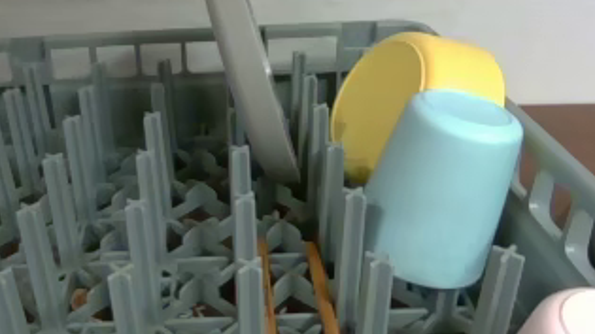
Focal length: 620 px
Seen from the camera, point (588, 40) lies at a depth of 62.0cm.
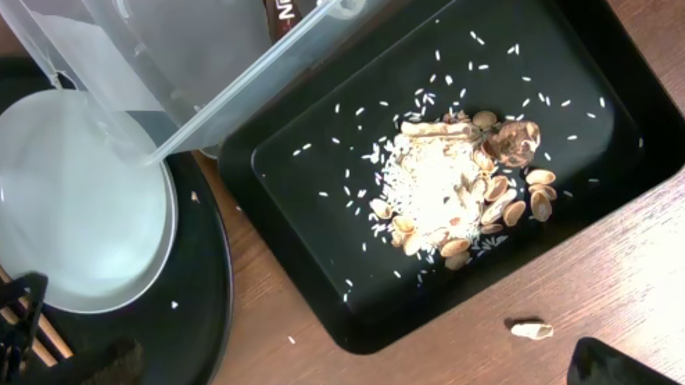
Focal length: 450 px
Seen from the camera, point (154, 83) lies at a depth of 35.0cm.
